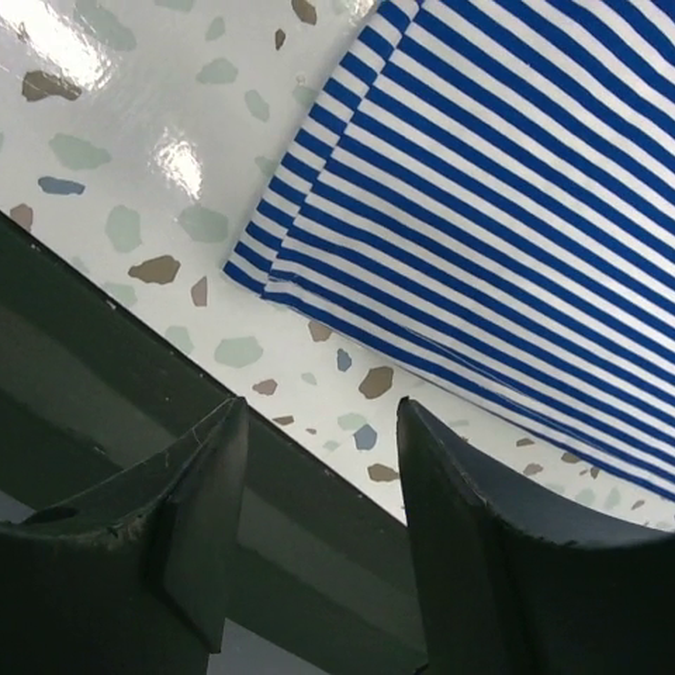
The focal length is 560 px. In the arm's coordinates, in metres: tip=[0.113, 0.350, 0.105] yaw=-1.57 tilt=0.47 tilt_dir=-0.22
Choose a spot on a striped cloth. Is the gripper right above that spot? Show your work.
Striped cloth: pixel (513, 197)
Going straight down, the gripper lands at: (298, 296)
Error right in the picture ≈ 0.089 m
Error up in the picture ≈ 0.041 m
Picture right, in the arm's axes = (cos(yaw), sin(yaw)) = (cos(-1.57), sin(-1.57)) = (0.001, -1.000)
Picture up, in the arm's axes = (-sin(yaw), cos(yaw)) = (1.000, 0.001)
Move = error right × picture right + error up × picture up = 0.089 × (0.001, -1.000) + 0.041 × (1.000, 0.001) = (0.041, -0.089) m
New position = tip + move = (0.113, 0.350) + (0.041, -0.089) = (0.154, 0.261) m
Distance to move = √(0.041² + (-0.089)²) = 0.098 m
Lined up (within 0.02 m)? 0.098 ≥ 0.02, so no
